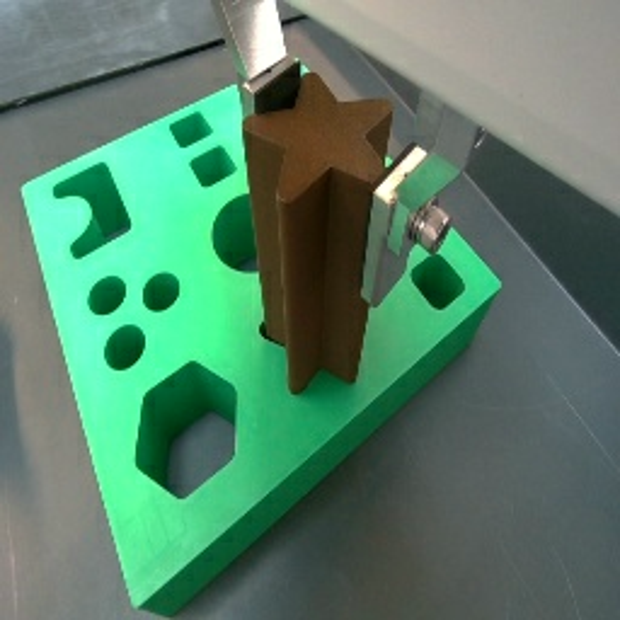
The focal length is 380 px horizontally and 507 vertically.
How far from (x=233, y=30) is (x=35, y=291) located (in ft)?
0.811

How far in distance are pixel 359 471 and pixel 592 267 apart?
204 millimetres

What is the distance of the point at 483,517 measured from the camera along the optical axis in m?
0.217

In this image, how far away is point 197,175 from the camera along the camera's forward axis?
0.283 metres

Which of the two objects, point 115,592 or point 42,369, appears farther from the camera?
point 42,369

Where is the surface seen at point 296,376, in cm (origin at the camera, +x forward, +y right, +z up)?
(18.2, -0.3, -2.4)

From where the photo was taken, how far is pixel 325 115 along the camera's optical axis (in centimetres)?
13.8

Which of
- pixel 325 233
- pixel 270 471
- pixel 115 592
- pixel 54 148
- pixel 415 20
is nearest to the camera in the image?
pixel 415 20

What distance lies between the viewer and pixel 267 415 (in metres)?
0.191

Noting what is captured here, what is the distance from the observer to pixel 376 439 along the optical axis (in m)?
0.237

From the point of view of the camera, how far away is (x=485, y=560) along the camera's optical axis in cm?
20.7

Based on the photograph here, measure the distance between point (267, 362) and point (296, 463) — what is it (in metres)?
0.044

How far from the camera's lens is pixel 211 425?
0.790ft

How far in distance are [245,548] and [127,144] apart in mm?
229

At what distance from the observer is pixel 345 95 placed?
396mm

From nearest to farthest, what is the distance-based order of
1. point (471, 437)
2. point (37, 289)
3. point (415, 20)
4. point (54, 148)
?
point (415, 20), point (471, 437), point (37, 289), point (54, 148)

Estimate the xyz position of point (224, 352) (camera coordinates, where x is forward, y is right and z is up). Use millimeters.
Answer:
(206, -43, -17)

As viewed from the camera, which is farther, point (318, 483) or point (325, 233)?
point (318, 483)

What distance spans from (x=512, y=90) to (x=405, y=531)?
19.3cm

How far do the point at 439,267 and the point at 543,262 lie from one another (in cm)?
11.9

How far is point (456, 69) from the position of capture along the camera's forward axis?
0.231 ft

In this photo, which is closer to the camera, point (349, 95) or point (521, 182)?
point (521, 182)

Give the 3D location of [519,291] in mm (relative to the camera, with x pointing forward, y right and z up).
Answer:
(287, 166, 10)
